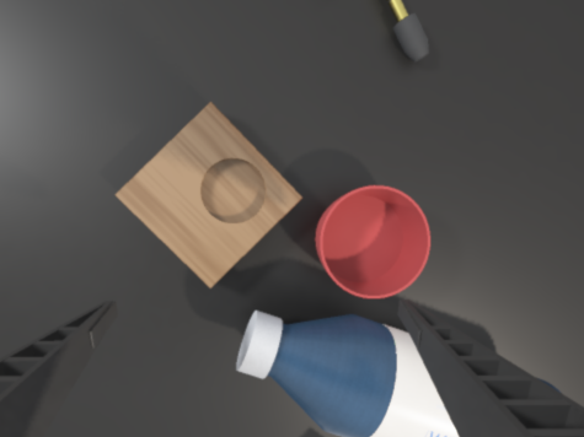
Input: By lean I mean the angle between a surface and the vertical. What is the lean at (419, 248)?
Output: 5 degrees
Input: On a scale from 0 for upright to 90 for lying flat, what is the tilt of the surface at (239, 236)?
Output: 90 degrees
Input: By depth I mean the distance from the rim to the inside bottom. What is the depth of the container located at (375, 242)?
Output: 1 inch
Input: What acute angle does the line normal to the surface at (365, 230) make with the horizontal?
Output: 90 degrees
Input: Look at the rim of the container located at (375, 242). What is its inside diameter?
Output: 2 inches
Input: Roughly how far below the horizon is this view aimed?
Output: 82 degrees
